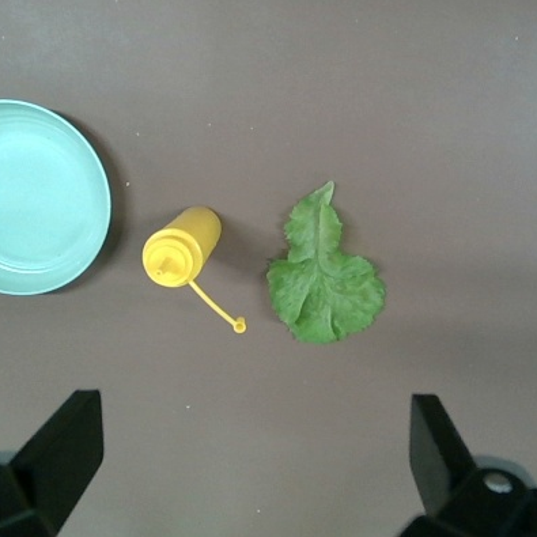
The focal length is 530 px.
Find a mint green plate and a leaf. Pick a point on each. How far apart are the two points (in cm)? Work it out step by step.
Mint green plate: at (12, 195), depth ≈ 54.5 cm
Leaf: at (326, 292), depth ≈ 55.1 cm
Gap across the image ≈ 34.3 cm
Depth gap = 55.1 - 54.5 = 0.6 cm
Total distance = sqrt(gap across the image^2 + depth gap^2) = sqrt(34.3^2 + 0.6^2) = 34.3 cm
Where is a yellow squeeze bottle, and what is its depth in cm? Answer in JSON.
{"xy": [176, 253], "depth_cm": 40.4}
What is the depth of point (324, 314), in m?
0.555
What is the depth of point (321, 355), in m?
0.576
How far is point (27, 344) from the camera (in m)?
0.578
